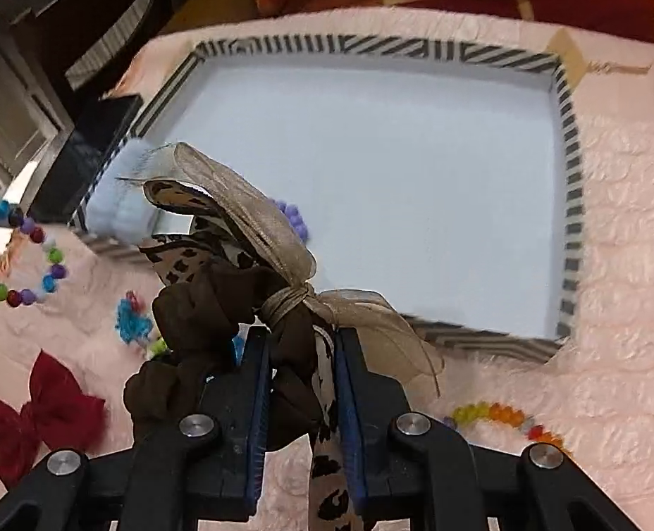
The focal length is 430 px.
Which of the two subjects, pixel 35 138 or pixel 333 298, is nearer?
pixel 333 298

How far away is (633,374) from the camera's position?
0.197 meters

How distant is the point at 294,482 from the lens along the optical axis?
207 millimetres

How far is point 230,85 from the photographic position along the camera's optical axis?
0.378 metres

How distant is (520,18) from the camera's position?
1.088 feet

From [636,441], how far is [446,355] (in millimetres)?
125

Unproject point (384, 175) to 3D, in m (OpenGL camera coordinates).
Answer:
(0.040, 0.061, -0.291)

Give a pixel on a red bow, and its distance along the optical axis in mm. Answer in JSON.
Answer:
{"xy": [43, 415], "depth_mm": 229}

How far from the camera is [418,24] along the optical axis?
33.6 cm

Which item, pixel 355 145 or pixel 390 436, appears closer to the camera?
pixel 390 436

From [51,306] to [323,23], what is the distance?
345 millimetres

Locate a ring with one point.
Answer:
(22,256)

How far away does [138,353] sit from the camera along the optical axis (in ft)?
0.855

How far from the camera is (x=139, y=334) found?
259 millimetres

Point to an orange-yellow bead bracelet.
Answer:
(501, 418)

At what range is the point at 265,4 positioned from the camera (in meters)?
0.393

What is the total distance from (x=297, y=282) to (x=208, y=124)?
290mm

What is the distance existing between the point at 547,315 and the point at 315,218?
0.157 m

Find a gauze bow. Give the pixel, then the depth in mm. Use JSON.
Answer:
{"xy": [233, 288], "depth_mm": 110}

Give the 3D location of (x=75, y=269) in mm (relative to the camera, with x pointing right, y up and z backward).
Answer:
(-198, -6, -303)

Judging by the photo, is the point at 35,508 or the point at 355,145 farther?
the point at 355,145
